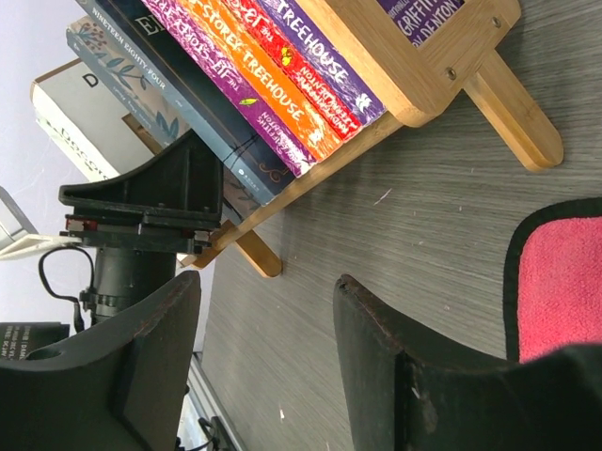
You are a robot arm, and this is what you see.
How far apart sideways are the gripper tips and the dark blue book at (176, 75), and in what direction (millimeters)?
Around 59 mm left.
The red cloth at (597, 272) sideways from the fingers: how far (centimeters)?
Around 16.5 cm right.
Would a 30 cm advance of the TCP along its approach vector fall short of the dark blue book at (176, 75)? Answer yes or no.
No.
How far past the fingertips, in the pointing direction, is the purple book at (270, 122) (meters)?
0.125 m.
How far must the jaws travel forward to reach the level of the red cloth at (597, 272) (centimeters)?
3.0 cm along the approach axis.
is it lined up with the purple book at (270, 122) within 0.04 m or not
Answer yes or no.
Yes.
